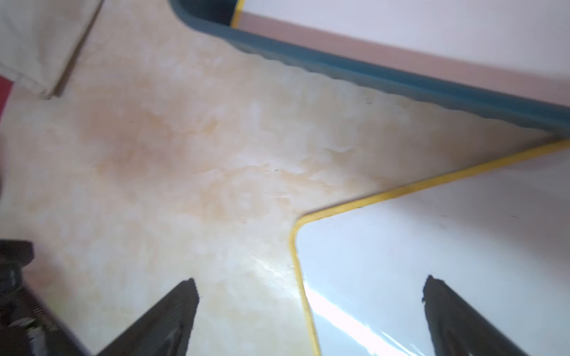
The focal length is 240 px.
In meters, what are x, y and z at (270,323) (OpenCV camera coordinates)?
(-0.011, 0.118, 0.220)

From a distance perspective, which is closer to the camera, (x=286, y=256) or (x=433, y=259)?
(x=433, y=259)

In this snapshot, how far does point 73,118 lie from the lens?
33.7 cm

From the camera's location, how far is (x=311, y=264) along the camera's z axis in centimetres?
20.7

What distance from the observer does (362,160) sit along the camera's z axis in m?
0.193

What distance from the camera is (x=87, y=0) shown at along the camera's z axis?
327 mm

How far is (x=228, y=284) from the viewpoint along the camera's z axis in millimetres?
239

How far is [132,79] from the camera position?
0.989 feet

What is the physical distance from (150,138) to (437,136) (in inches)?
11.52

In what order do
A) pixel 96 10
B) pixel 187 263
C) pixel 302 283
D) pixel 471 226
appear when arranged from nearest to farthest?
1. pixel 471 226
2. pixel 302 283
3. pixel 187 263
4. pixel 96 10

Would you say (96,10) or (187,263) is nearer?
(187,263)

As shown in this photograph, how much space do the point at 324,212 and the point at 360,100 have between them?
0.094 m

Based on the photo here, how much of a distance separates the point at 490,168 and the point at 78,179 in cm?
43.9

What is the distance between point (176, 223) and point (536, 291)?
30.3cm

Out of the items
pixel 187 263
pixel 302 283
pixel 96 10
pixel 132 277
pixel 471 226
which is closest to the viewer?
pixel 471 226

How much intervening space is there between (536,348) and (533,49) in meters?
0.181

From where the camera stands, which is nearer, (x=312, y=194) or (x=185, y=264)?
(x=312, y=194)

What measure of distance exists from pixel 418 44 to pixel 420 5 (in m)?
0.025

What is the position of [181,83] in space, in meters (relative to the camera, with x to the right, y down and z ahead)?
(-0.114, -0.099, 0.273)

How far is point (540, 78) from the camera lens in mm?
139

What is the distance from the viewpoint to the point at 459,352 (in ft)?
0.245

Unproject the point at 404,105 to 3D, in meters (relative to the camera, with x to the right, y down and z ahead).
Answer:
(0.097, -0.054, 0.181)

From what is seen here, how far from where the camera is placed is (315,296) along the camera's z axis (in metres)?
0.205
